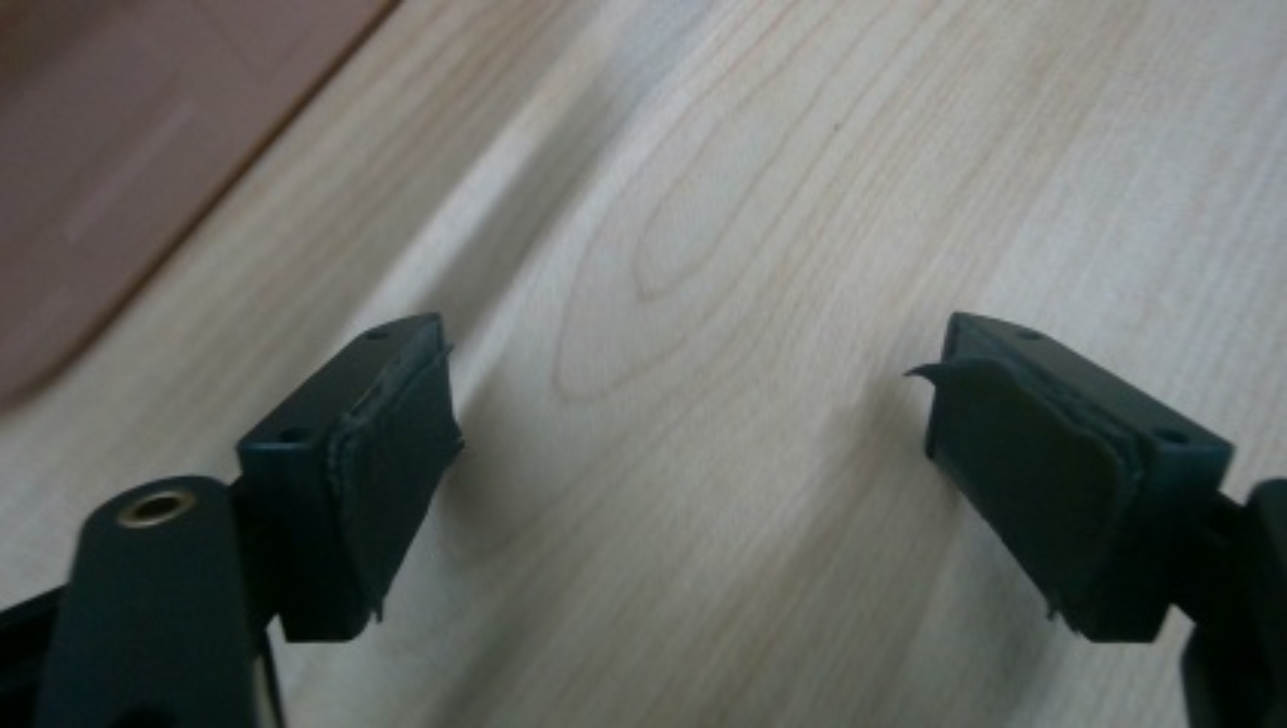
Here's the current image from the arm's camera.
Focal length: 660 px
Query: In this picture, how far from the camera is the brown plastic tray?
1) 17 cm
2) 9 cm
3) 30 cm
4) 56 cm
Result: 2
